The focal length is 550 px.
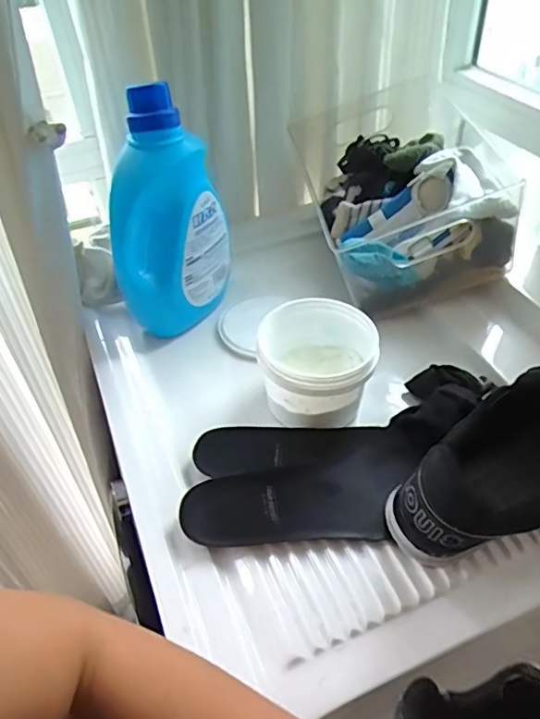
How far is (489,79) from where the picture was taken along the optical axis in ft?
3.407

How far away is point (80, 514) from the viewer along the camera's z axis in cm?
90.4

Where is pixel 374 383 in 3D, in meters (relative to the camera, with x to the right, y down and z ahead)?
(0.157, 0.037, 0.835)

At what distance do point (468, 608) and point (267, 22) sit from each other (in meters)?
0.710

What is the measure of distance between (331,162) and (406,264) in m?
0.310

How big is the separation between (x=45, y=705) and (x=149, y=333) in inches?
21.16

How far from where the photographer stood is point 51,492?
87.8 cm

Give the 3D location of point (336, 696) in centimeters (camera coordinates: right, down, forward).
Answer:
(5.2, 26.4, 43.4)

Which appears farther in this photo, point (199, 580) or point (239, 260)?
point (239, 260)

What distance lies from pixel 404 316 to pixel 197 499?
39.3cm

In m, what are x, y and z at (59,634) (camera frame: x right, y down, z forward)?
(-0.119, 0.155, 0.313)

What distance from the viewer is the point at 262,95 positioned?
79.6 centimetres

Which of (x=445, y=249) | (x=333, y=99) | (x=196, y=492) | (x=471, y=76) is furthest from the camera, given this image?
(x=471, y=76)

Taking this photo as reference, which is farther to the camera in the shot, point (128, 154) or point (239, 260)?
point (239, 260)

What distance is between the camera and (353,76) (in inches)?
32.13

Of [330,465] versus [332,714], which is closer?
[332,714]

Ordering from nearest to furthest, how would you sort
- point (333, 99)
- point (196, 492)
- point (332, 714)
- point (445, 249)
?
point (332, 714) → point (196, 492) → point (445, 249) → point (333, 99)

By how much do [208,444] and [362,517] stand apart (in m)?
0.174

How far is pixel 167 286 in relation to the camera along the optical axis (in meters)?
0.717

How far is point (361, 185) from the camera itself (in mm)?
803

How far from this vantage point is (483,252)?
0.698 meters

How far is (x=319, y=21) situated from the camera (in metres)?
0.736

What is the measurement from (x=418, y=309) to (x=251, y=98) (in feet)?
1.270
